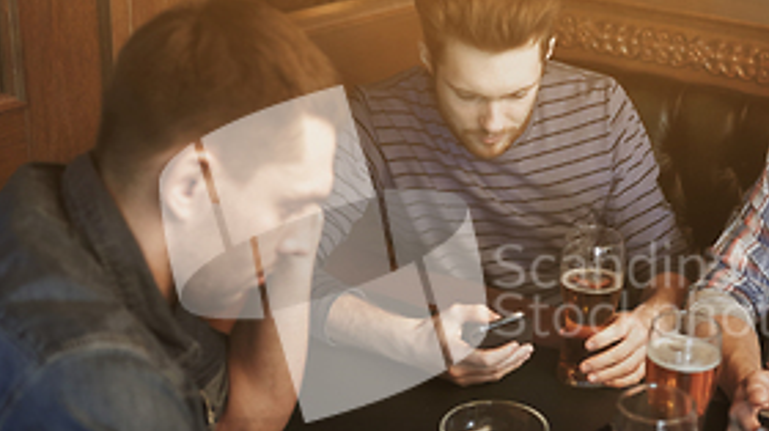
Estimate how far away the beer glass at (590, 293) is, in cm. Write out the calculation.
Endpoints: (592, 220), (582, 386)
Actual size ≈ 24.0 cm
Size in pixels = √((592 − 582)² + (386 − 220)²) = 166 px
Focal length ≈ 1050 px
Distance from the camera = focal length × actual size ÷ size in pixels = 1050 × 24.0 ÷ 166 = 151.8 cm
